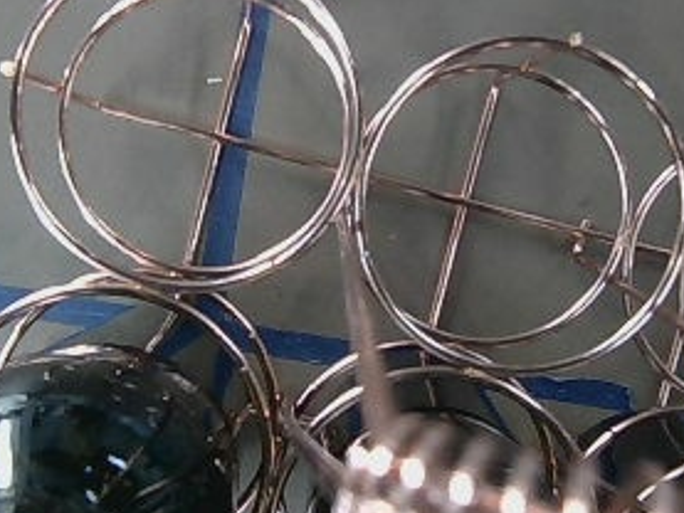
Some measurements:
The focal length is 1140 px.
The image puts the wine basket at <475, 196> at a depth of 39.6 centimeters.
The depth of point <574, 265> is 39.8 centimeters.
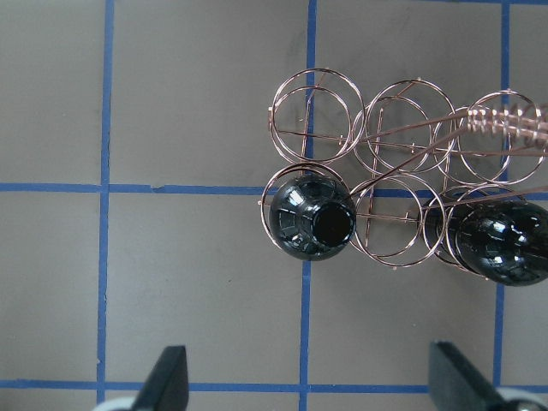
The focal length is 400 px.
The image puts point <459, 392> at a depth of 12.2 centimeters.
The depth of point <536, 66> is 47.6 centimeters.
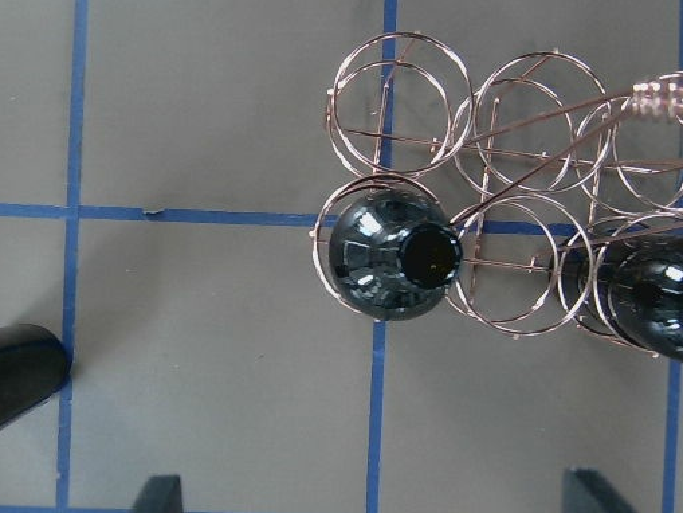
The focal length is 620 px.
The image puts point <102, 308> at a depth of 48.0 centimeters.
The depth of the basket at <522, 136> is 49.0 centimeters.
